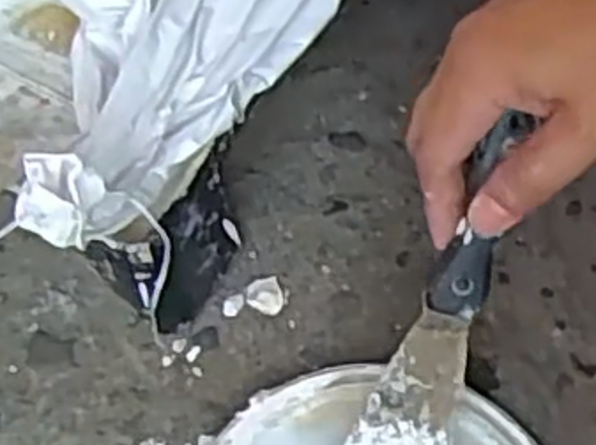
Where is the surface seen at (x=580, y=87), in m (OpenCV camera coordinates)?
(0.101, -0.048, 0.366)

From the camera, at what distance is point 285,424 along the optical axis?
0.49 m

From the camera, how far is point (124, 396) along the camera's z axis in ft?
1.67

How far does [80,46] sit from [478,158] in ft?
0.65

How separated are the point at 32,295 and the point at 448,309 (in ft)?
0.72

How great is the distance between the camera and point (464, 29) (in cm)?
38.8

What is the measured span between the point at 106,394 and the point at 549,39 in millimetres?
275

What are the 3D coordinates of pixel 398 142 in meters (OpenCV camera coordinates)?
(0.054, -0.043, 0.550)

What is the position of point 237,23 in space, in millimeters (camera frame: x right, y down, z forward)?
(-27, -89, 459)

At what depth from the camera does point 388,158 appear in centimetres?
54.6

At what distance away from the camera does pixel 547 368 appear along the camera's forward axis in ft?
1.65

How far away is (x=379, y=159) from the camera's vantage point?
545mm

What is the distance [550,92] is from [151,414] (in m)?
0.25

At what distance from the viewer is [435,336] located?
43.8 centimetres

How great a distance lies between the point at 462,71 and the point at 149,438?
238 millimetres

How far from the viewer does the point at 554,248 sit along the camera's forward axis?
52.1 centimetres

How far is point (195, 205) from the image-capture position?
476 millimetres
